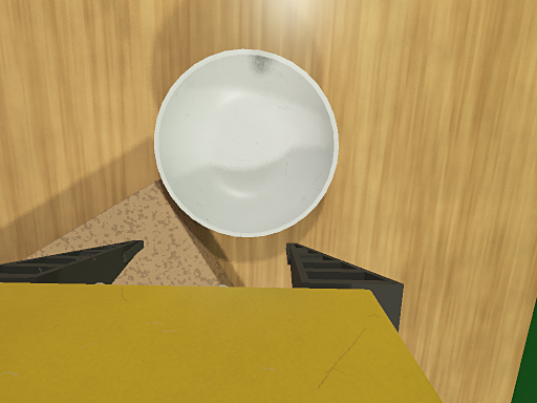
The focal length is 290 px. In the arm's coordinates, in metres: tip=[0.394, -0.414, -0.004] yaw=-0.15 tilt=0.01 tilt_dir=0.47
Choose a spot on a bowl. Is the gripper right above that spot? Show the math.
Bowl: at (245, 143)
Going straight down, the gripper lands at: (232, 213)
Gap right in the picture: about 0.009 m
Gap up in the picture: about 0.053 m
Picture right, in the arm's axes = (cos(yaw), sin(yaw)) = (cos(-0.15), sin(-0.15)) = (0.989, -0.149)
Picture up, in the arm's axes = (-sin(yaw), cos(yaw)) = (0.149, 0.989)
Move = gap right * picture right + gap up * picture up = 0.009 * (0.989, -0.149) + 0.053 * (0.149, 0.989) = (0.017, 0.051) m
Goal = tip + move = (0.394, -0.414) + (0.017, 0.051) = (0.411, -0.363) m
Length of the move = sqrt(0.017^2 + 0.051^2) = 0.054 m
Lined up (within 0.02 m)? 0.054 >= 0.02, so no
